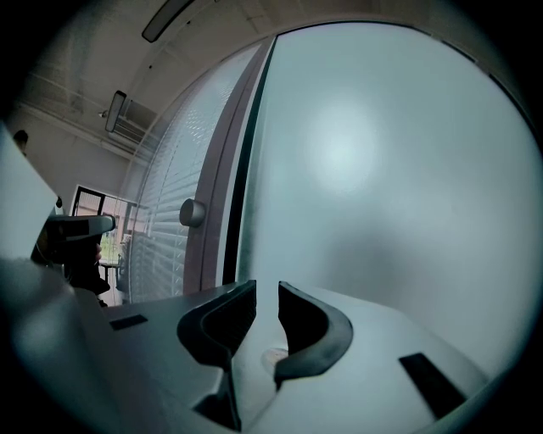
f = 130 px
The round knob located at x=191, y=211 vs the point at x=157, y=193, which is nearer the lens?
The round knob located at x=191, y=211
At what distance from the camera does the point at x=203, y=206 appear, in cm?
Roughly 13.3 cm
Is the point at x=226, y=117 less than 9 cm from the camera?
No
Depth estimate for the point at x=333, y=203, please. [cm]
Roughly 12.4 cm
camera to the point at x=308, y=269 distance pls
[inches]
Roughly 4.8 in
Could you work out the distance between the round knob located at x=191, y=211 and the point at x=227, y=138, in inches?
Roughly 4.0 in
